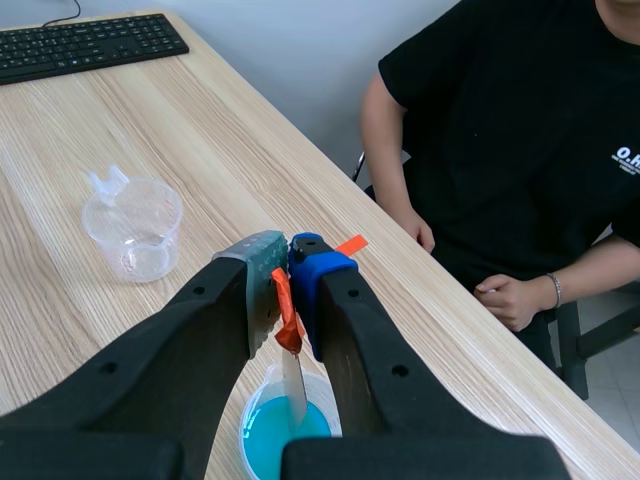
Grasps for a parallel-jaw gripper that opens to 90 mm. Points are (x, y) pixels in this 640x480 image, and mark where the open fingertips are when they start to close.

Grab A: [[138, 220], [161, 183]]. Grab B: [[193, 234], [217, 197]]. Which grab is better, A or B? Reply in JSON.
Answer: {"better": "A", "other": "finger_hits_object"}

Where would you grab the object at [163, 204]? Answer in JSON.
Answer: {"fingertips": [[83, 270], [121, 234]]}

